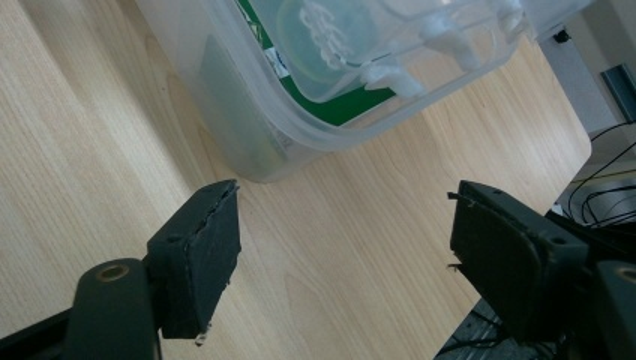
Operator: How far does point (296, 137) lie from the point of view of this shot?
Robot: 5.0 inches.
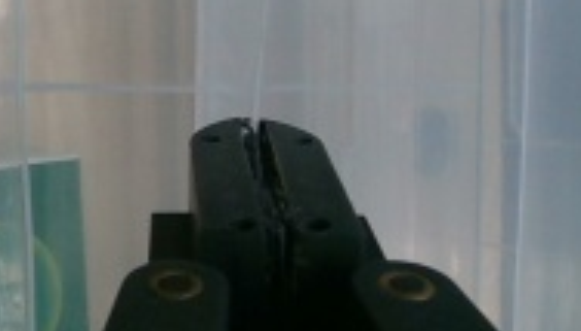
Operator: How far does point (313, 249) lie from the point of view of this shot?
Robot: 3.2 inches.
